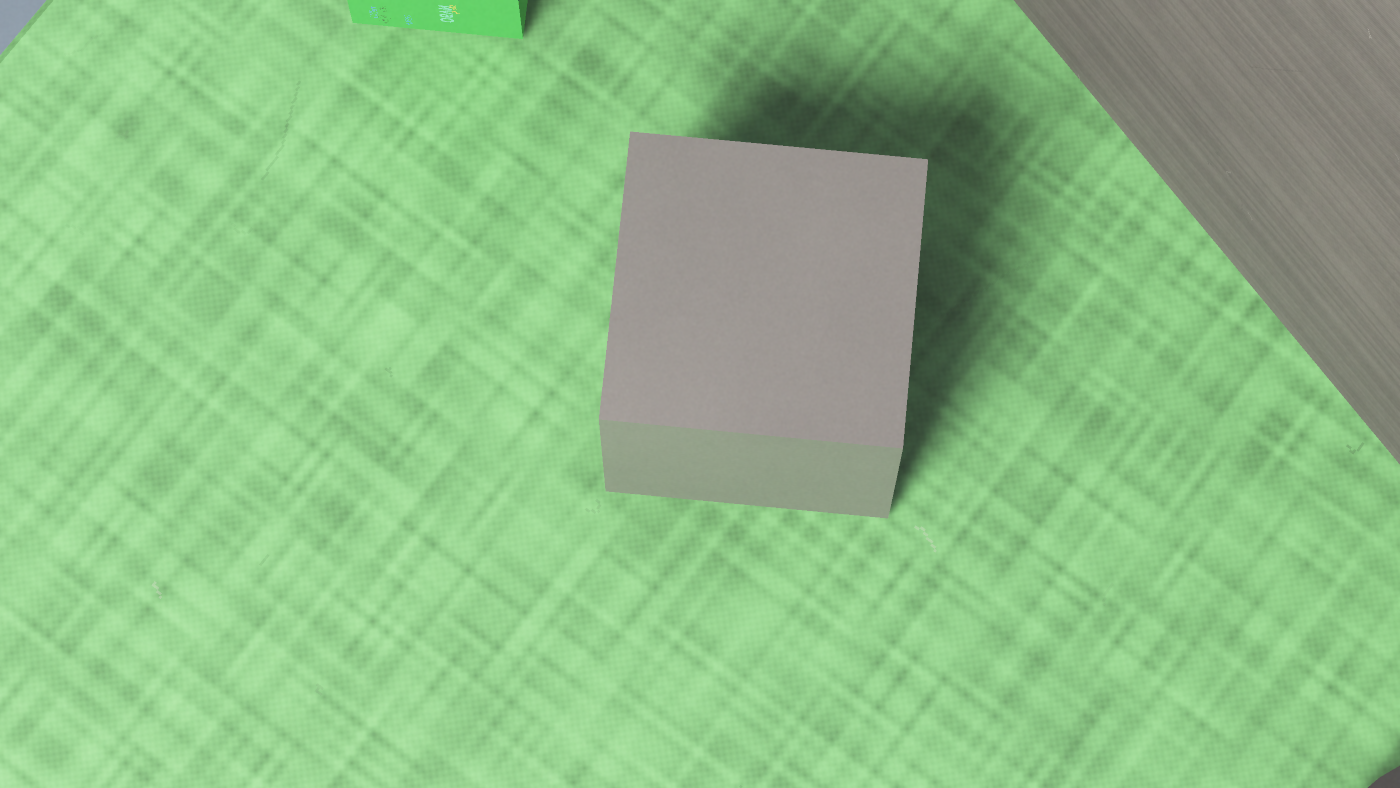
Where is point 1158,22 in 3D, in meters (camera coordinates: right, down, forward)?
(0.090, -0.073, 0.757)

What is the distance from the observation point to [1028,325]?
2.656 feet

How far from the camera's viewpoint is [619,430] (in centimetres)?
75.0

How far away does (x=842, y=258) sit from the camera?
752 mm

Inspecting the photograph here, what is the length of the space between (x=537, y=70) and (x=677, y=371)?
0.106 metres

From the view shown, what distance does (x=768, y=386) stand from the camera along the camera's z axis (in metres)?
0.745

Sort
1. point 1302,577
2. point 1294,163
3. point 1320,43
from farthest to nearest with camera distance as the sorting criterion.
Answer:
point 1302,577, point 1294,163, point 1320,43

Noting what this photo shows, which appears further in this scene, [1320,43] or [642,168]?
[642,168]

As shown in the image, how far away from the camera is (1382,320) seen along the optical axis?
755 mm

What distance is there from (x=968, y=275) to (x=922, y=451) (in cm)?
4.0

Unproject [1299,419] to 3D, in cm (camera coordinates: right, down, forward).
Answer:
(12.5, 0.5, 80.4)

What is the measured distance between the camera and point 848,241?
753 millimetres

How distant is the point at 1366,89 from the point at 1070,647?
0.156m

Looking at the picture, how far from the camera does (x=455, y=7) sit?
0.811 metres

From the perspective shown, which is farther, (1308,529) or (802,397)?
(1308,529)

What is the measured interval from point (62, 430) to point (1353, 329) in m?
0.266

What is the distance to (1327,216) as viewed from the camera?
2.442 feet
